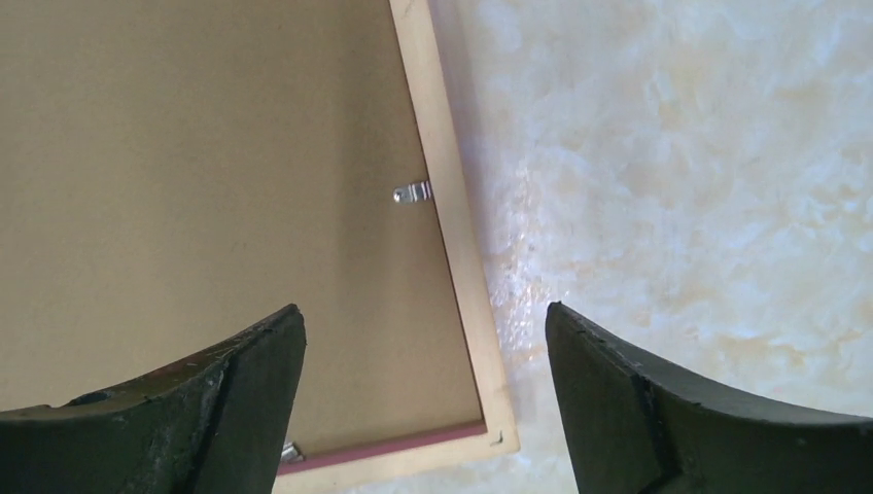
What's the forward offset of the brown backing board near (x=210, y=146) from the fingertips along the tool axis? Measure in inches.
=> Roughly 3.6 in.
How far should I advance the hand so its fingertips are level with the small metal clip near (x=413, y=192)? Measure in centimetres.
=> Roughly 8.0 cm.
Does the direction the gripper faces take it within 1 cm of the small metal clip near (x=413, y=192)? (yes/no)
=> No.
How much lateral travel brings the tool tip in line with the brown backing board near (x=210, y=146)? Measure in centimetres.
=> Left by 10.2 cm.
